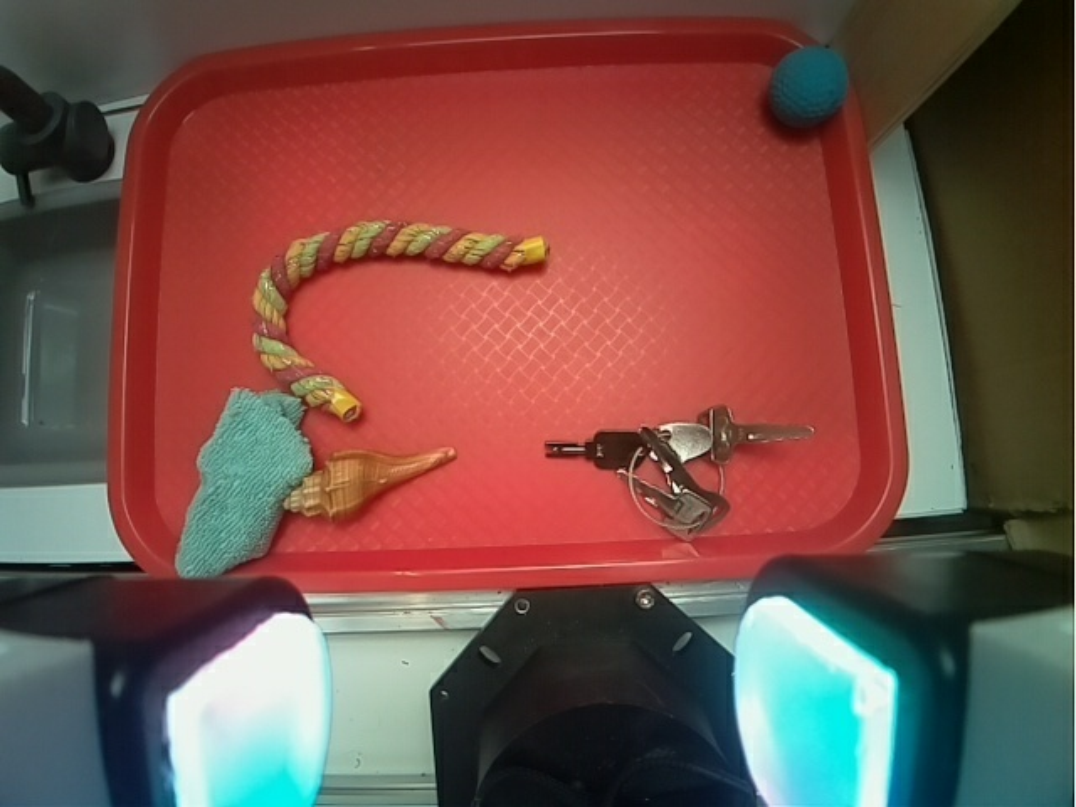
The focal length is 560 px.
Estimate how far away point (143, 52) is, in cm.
32.0
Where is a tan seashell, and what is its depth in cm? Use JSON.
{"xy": [362, 479], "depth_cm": 29.6}
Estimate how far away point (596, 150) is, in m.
0.33
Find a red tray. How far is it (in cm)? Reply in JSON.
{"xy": [503, 567], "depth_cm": 28.7}
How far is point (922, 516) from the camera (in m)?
0.31
